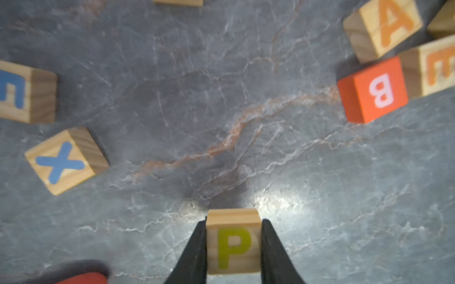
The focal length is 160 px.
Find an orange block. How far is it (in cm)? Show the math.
Position in the image: (373, 93)
Endpoints: (364, 68), (384, 114)
Apparent size = sqrt((384 - 364)^2 + (114 - 68)^2) = 50 px
Actual size: about 3.0 cm
Depth = focal length * actual size / apparent size = 160 * 3.0 / 50 = 9.6 cm
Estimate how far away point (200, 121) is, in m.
0.109
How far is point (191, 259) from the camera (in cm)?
6.6
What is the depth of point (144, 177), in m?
0.113
